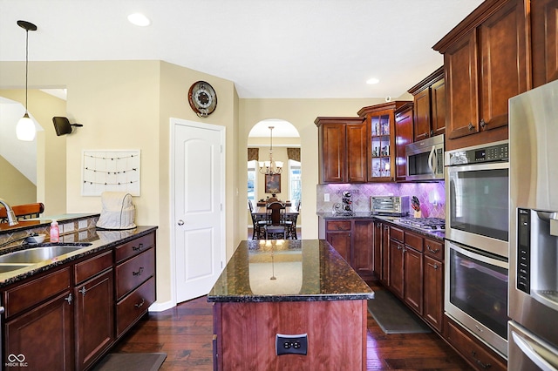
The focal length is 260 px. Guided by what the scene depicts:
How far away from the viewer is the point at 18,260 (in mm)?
1886

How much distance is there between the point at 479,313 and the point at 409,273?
0.95 metres

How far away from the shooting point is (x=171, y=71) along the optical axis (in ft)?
10.00

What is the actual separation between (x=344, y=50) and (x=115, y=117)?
265 cm

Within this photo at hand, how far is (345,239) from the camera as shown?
11.9ft

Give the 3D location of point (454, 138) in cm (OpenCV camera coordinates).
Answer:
(136, -37, 202)

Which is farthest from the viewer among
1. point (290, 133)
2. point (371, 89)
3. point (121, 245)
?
point (290, 133)

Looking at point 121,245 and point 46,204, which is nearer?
point 121,245

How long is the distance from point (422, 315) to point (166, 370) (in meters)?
2.26

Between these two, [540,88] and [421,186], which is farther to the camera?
[421,186]

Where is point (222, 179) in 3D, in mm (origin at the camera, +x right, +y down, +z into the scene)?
(-756, -76, 3502)

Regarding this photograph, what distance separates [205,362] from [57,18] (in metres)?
3.15

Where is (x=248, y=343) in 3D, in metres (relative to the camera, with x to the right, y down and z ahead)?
(-0.13, 0.66, 1.09)

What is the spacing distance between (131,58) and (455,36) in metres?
3.16

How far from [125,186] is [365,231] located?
3088 millimetres

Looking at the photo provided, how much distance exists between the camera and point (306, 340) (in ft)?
3.59

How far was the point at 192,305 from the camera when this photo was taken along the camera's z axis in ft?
10.0

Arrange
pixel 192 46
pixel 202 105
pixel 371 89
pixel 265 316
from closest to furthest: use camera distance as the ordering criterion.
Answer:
pixel 265 316
pixel 192 46
pixel 202 105
pixel 371 89

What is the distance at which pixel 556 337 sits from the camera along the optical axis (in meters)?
1.13

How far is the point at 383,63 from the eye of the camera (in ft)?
10.2

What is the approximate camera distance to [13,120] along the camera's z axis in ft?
15.1

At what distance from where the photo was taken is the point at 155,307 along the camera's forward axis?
2904mm

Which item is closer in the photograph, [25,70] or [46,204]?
[25,70]
